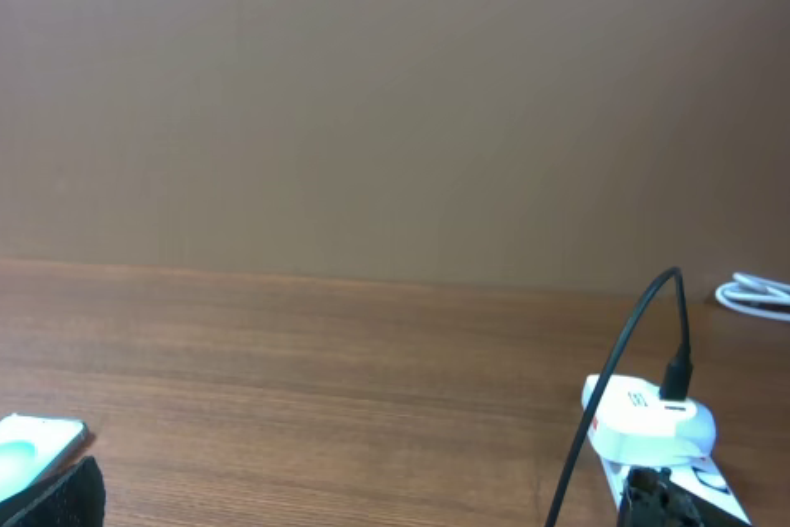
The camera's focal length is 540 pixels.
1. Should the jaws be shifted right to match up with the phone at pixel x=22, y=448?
No
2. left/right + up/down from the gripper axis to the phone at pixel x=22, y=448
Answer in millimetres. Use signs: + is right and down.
-234, 174
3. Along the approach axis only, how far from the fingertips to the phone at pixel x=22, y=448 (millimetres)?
213
